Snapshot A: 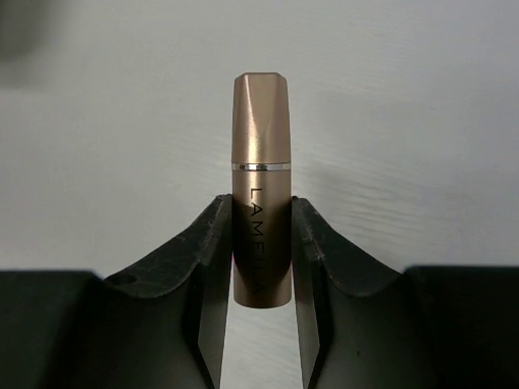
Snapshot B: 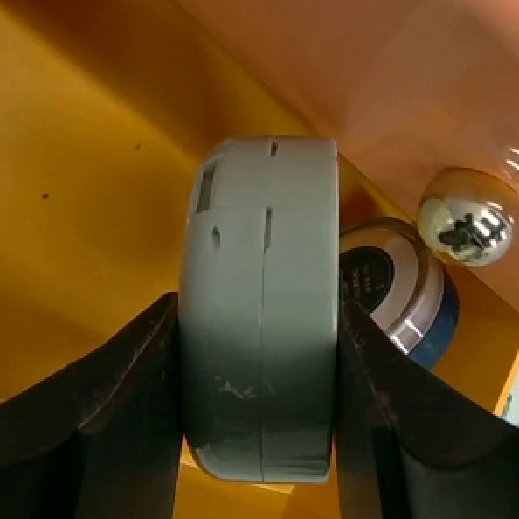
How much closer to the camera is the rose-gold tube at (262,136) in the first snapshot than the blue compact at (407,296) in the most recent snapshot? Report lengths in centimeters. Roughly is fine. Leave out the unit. 9
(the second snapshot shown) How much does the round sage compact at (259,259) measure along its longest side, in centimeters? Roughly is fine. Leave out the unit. 7
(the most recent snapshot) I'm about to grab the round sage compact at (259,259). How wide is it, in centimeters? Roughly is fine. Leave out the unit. 3
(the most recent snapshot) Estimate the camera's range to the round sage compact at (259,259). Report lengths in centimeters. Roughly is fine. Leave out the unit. 12
